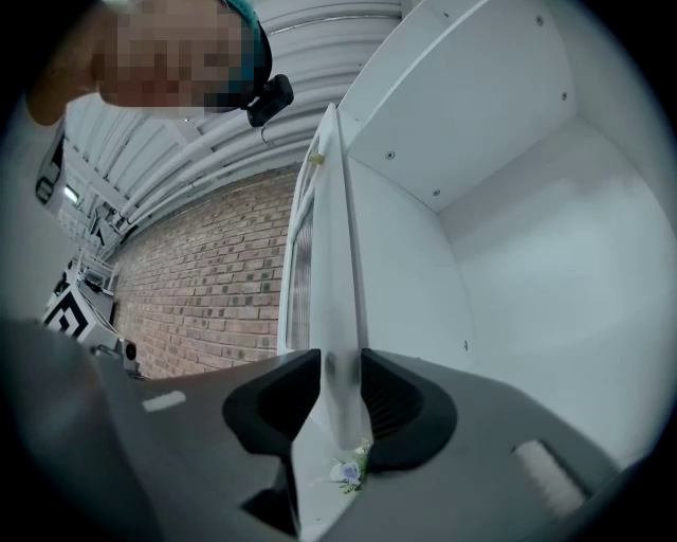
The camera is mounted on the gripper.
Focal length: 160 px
How far away from the viewer does the cabinet door at <336, 265> sit? Answer in inches. Digits only.
Answer:
4.9
Find the distance between the surface at <339, 263> and the camera. Answer in inches. Digits only.
Answer:
5.0
Is the surface at <342, 249> farther from the camera than the surface at <384, 238>, or is it the other way around?
Answer:
surface at <384, 238>
